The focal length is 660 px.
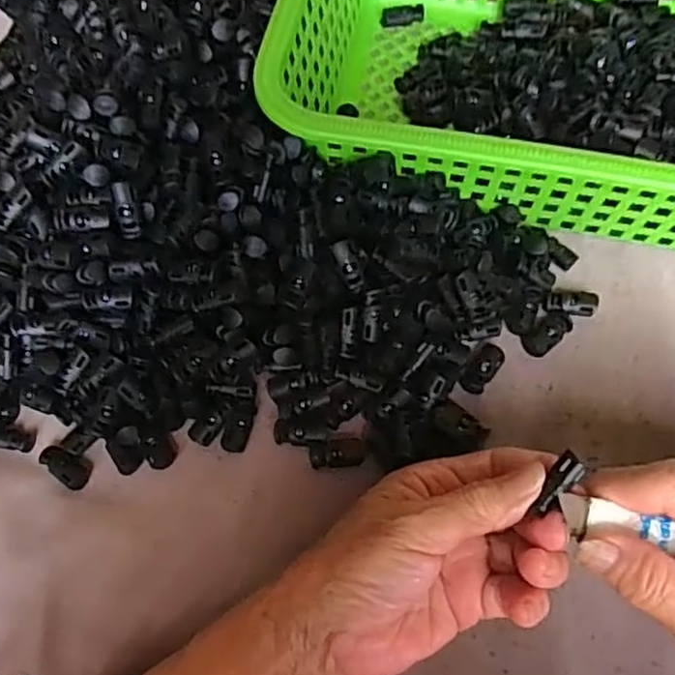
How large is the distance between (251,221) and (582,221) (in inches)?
7.10

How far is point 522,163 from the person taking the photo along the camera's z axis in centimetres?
35.8

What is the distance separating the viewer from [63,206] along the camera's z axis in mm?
340

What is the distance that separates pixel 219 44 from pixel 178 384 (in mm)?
196

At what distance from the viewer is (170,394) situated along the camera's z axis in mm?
333

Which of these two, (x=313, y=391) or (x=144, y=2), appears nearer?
(x=313, y=391)

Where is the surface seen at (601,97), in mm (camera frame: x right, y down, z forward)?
(142, -126, 404)

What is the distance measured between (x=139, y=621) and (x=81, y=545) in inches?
1.84

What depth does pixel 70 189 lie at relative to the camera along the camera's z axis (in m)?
0.34

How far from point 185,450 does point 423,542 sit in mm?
143

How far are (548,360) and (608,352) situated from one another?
0.105 ft

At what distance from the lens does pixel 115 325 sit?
338mm

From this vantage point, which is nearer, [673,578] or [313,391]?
[673,578]

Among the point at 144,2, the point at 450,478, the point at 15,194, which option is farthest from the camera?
the point at 144,2

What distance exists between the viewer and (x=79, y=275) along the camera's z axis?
33.2cm

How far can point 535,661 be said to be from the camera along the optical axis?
0.28m

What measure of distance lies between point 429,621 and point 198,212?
230 mm

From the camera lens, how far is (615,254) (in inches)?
15.91

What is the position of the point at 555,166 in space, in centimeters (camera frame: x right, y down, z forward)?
(10.5, -7.9, 35.5)

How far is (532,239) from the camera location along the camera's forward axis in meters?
0.39

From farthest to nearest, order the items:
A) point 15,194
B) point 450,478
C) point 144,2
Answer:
point 144,2, point 15,194, point 450,478

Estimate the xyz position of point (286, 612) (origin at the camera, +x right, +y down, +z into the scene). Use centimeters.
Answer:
(-2.0, 11.0, 24.7)
